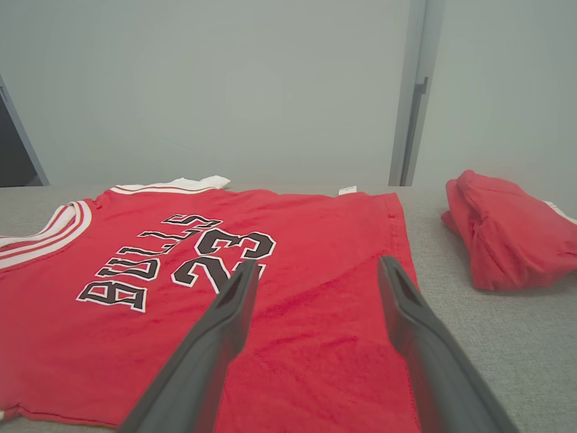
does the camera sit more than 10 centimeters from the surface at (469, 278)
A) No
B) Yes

B

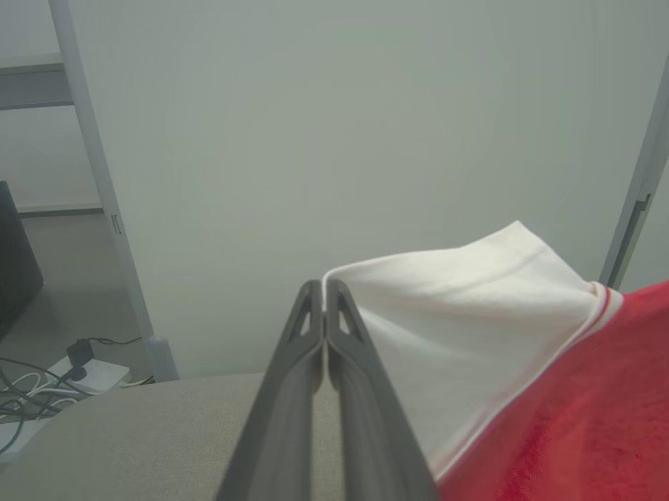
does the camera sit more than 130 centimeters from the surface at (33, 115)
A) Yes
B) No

A

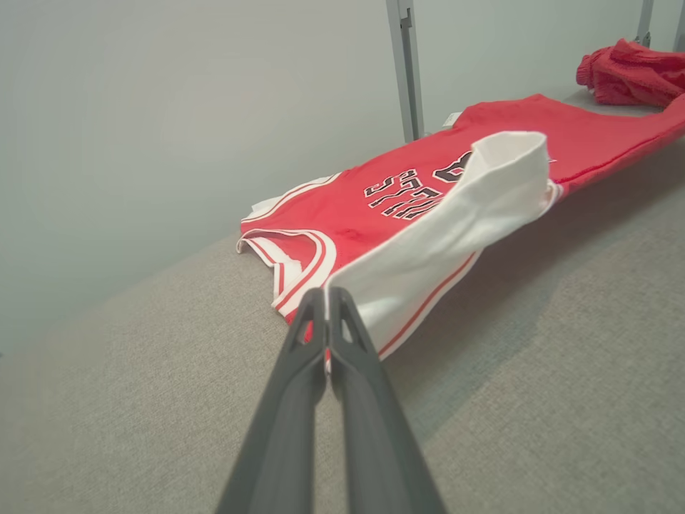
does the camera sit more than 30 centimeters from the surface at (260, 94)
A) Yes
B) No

A

